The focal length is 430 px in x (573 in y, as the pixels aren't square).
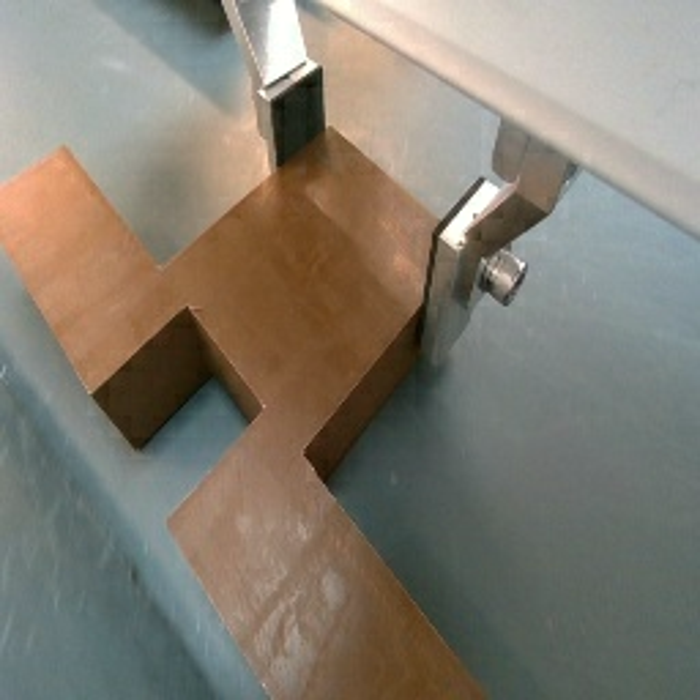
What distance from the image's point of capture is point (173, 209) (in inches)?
6.88

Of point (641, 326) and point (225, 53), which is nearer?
point (641, 326)

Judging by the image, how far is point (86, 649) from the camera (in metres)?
0.10

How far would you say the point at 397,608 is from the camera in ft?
0.31

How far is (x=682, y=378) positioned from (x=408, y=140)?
5.00 inches

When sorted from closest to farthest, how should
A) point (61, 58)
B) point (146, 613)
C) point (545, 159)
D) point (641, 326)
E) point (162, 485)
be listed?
point (545, 159) < point (146, 613) < point (162, 485) < point (641, 326) < point (61, 58)

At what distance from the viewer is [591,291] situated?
163 millimetres

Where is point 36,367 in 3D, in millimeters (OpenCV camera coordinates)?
(-106, 5, 146)

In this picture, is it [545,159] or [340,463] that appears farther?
[340,463]

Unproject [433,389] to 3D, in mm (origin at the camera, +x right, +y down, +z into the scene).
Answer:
(31, 10, 146)

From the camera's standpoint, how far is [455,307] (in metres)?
0.12

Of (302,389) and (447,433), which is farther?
(447,433)

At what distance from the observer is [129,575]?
113 millimetres

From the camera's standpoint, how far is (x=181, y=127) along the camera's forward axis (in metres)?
0.19

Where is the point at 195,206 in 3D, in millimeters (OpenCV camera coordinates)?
(-60, -44, 175)

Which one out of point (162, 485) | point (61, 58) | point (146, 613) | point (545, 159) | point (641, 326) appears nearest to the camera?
point (545, 159)

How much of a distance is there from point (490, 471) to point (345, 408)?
52 mm

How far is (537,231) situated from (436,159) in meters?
0.05

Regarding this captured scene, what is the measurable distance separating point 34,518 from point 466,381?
0.431 ft

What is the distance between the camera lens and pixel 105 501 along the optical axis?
0.13m

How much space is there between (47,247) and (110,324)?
0.111 ft

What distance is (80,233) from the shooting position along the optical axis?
0.449ft
